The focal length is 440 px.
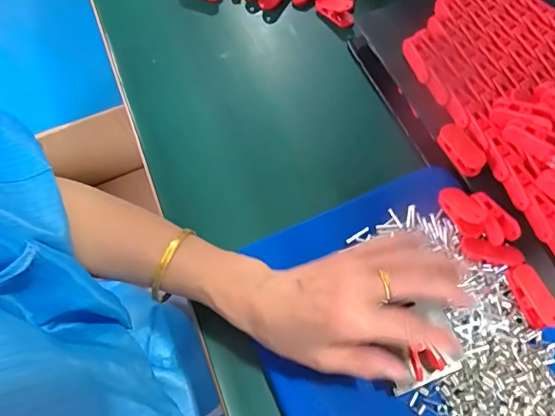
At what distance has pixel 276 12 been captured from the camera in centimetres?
50.4

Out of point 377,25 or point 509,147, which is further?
point 377,25

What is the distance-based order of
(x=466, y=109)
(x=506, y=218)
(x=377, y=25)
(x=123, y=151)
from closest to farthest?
(x=506, y=218) → (x=466, y=109) → (x=377, y=25) → (x=123, y=151)

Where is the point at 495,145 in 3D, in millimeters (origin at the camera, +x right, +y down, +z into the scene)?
(188, -54, 369)

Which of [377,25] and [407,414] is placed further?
[377,25]

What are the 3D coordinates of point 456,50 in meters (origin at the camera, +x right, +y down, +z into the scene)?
(0.171, -0.151, 0.410)

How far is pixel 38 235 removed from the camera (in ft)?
0.897

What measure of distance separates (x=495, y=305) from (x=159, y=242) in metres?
0.261

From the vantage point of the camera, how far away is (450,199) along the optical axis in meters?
0.368

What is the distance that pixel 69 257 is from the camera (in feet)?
0.968

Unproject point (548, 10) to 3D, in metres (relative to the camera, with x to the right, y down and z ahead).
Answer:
(0.276, -0.201, 0.430)

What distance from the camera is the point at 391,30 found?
0.446m

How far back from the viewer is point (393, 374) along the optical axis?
0.272m

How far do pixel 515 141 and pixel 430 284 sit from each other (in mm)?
178

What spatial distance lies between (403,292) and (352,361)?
5.4cm

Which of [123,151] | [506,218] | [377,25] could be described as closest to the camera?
[506,218]

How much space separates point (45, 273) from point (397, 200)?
272mm

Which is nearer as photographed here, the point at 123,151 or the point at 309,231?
the point at 309,231

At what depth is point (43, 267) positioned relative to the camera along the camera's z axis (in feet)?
0.919

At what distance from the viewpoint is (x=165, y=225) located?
1.133 ft

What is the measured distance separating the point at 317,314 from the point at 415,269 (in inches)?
2.58

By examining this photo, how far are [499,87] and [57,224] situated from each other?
1.237 ft

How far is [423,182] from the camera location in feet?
1.263
